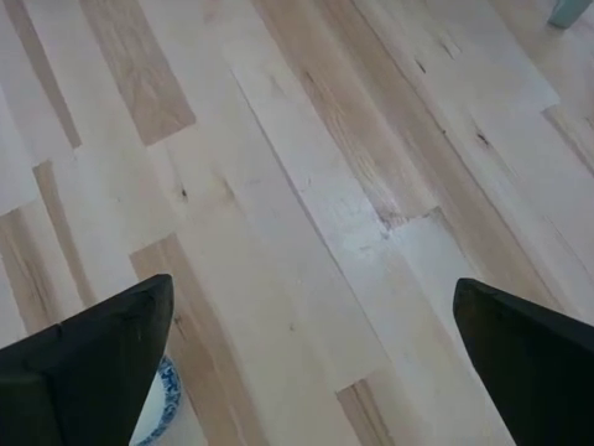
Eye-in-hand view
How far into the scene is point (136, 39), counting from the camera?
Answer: 0.334 meters
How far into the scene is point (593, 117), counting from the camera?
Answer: 0.322 meters
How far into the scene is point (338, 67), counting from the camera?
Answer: 0.330 meters
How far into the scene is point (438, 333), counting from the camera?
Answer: 0.281 meters
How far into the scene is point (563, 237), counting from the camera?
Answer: 0.298 meters
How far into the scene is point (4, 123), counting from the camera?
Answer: 0.314 meters
